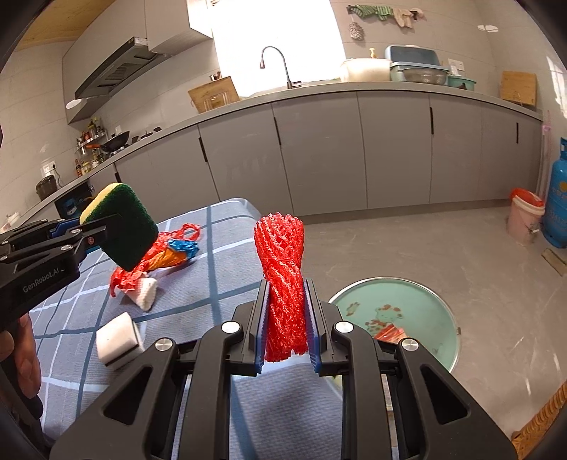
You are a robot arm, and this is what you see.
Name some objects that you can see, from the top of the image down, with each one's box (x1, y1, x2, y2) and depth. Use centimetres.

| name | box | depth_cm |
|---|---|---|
| white plastic basin | [339, 58, 391, 82] | 79.4 |
| wooden cutting board | [188, 76, 240, 113] | 128.5 |
| black wok | [100, 131, 129, 153] | 132.9 |
| red plastic bag | [110, 223, 200, 297] | 23.0 |
| white sponge | [125, 275, 157, 311] | 23.4 |
| round green stool | [329, 277, 460, 372] | 36.4 |
| white sponge | [96, 312, 144, 370] | 16.1 |

